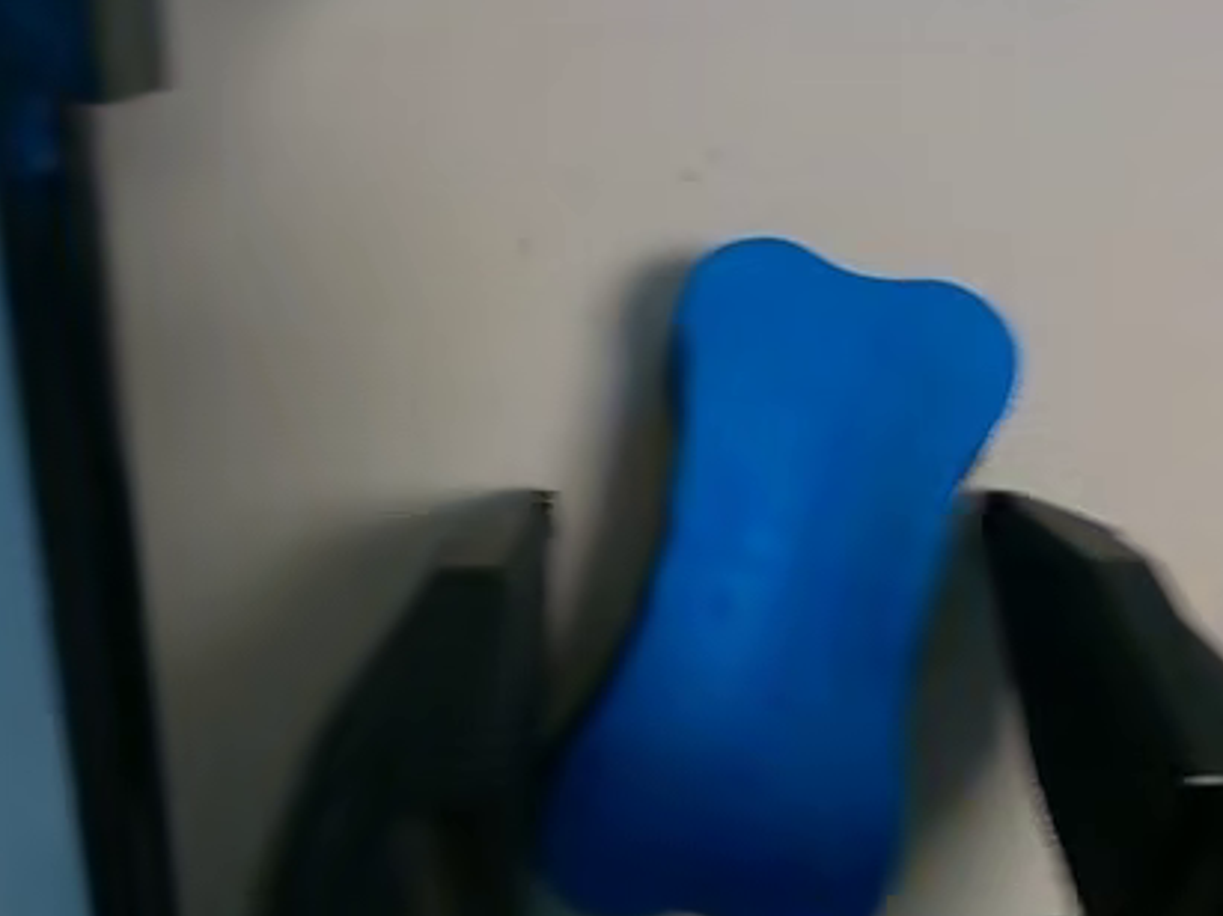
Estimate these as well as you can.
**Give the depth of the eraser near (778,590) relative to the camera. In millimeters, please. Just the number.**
127

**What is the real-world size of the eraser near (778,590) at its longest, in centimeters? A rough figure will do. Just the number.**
7

